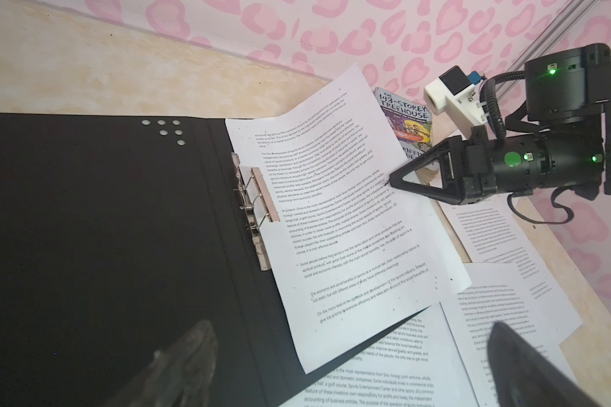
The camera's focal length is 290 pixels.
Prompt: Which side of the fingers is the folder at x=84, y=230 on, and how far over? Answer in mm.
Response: 216 millimetres left

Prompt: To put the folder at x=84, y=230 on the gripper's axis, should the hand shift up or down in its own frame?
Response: down

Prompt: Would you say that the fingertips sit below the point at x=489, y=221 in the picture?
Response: yes

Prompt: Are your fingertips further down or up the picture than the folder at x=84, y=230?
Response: down

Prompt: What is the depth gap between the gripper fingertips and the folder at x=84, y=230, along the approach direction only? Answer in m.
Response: around 0.134 metres

